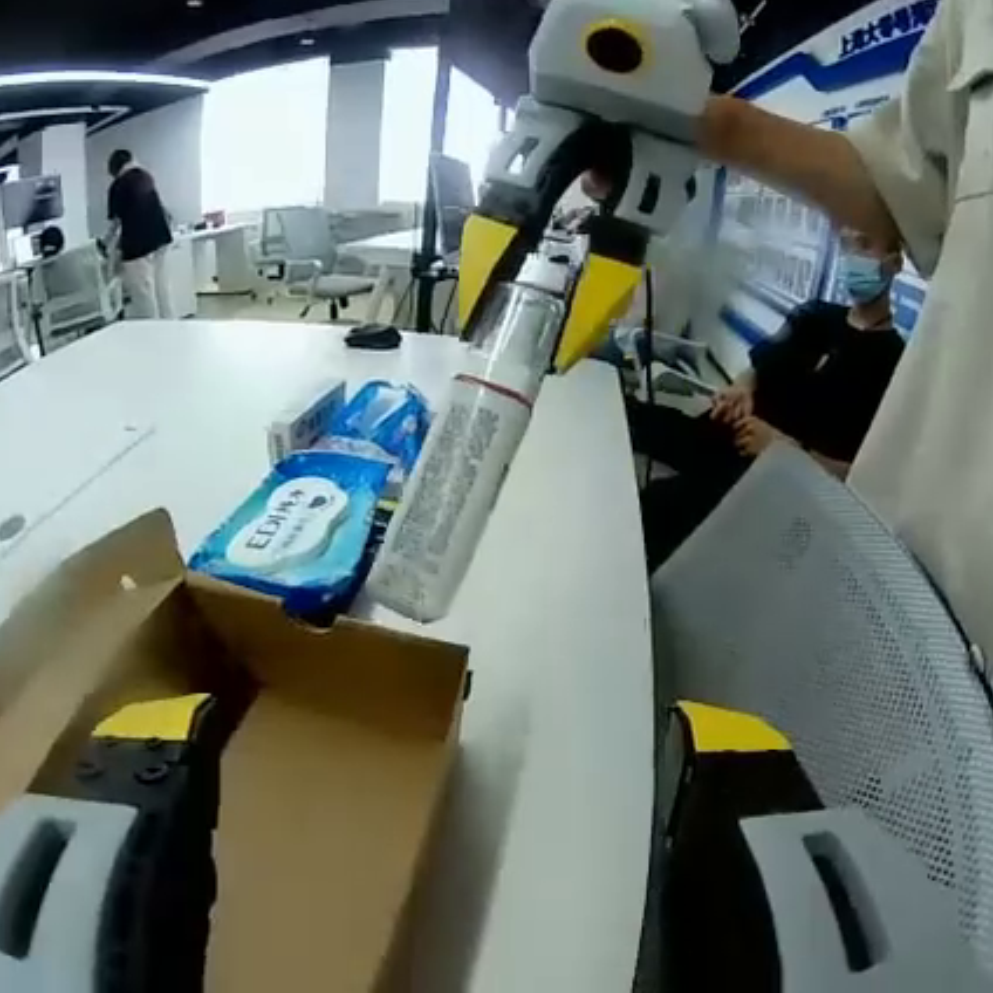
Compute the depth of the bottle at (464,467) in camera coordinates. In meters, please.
Approximately 0.157 m
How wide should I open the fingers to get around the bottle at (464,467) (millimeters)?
Approximately 27 mm
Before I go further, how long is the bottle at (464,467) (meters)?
Approximately 0.121 m
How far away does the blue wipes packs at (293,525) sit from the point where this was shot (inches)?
Approximately 13.4 in
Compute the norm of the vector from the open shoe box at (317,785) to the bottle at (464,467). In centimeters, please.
Approximately 19.5 cm
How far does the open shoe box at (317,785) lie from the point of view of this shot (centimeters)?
Approximately 22.2 cm
